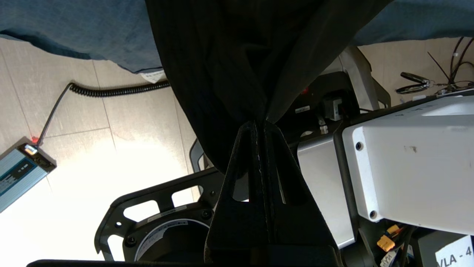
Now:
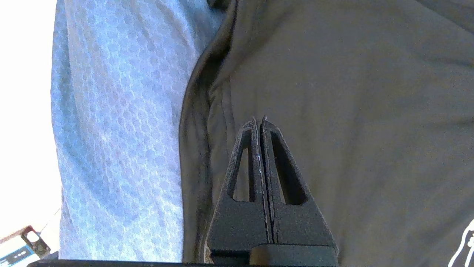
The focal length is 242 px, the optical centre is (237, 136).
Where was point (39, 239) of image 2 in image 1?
[38, 152]
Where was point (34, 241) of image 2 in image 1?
[33, 154]
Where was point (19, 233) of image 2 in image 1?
[15, 146]
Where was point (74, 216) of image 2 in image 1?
out of view
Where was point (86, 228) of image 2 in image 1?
out of view
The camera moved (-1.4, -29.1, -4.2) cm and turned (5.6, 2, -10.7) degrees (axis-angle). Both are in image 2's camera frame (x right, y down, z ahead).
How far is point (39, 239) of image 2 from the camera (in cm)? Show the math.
Match in image 1: (38, 152)
Lens distortion: small
Corrected for the turn = (38, 152) rotated by (-5.6, -2, 10.7) degrees = (21, 137)
Shift in y = 137 - 239 = -102 px
Pixels from centre = 137 - 136 = 1 px
Depth = (focal length · move down - pixels from centre · move ahead) / shift = (242 · (-29.1) - 1 · (-4.2)) / (-102) = (-7042.2 - (-4.2)) / (-102) = -7038 / (-102) = 69.0 cm
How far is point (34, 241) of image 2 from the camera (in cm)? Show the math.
Match in image 1: (33, 154)
Lens distortion: small
Corrected for the turn = (33, 154) rotated by (-5.6, -2, 10.7) degrees = (15, 138)
Shift in y = 138 - 241 = -103 px
Pixels from centre = 138 - 136 = 2 px
Depth = (focal length · move down - pixels from centre · move ahead) / shift = (242 · (-29.1) - 2 · (-4.2)) / (-103) = (-7042.2 - (-8.4)) / (-103) = -7033.8 / (-103) = 68.3 cm
